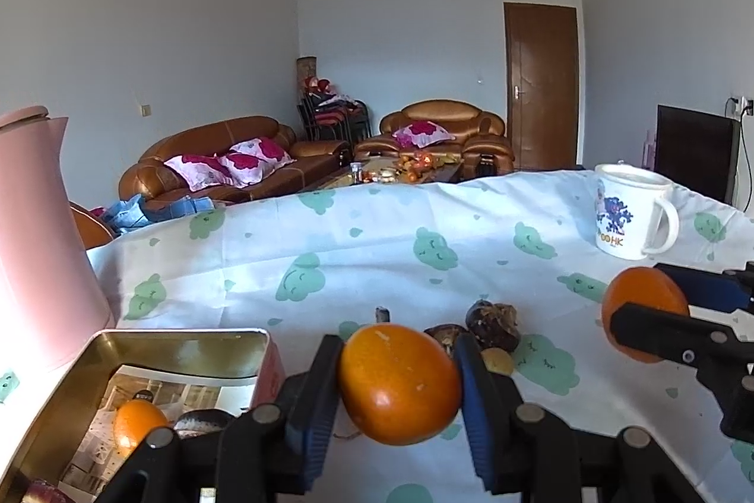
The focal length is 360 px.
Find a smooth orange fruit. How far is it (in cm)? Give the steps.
Location: (400, 384)
Edge pixels: (338, 384), (461, 384)
Apparent size = 461 - 338 = 123 px
True size: about 3.4 cm
Distance = focal length * true size / apparent size = 360 * 3.4 / 123 = 10.0 cm
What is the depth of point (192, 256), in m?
0.346
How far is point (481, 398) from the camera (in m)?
0.084
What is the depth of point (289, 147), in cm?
340.4
